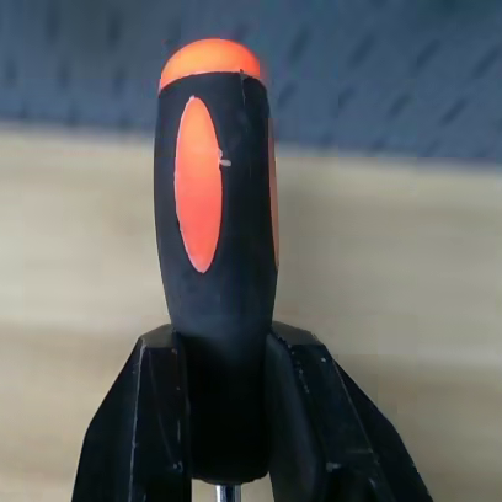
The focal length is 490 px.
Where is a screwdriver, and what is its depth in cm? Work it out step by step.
Location: (214, 177)
Edge pixels: (168, 310), (273, 304)
Apparent size = sqrt((273 - 168)^2 + (310 - 304)^2) = 105 px
Physical size: about 1.9 cm
Depth = focal length * physical size / apparent size = 490 * 1.9 / 105 = 8.9 cm
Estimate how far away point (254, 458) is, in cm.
8.7
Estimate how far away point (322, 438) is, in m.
0.066
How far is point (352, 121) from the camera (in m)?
0.220
